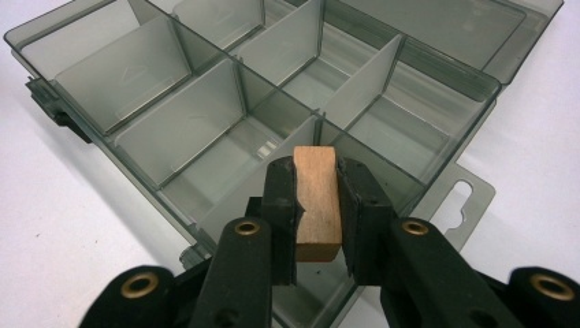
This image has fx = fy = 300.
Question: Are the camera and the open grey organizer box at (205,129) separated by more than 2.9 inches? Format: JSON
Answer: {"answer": true}

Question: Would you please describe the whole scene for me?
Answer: A black gripper holds a small wooden block above a translucent grey organizer box. The box is open, and its divided compartments look empty. It rests on a plain white surface.

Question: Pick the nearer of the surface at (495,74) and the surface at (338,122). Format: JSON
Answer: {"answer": "surface at (338,122)"}

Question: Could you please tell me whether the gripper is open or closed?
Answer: The gripper is closed on a small wooden block.

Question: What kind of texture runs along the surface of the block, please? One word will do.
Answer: Woodgrain

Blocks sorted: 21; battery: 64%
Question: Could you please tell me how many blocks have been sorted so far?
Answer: 21 blocks

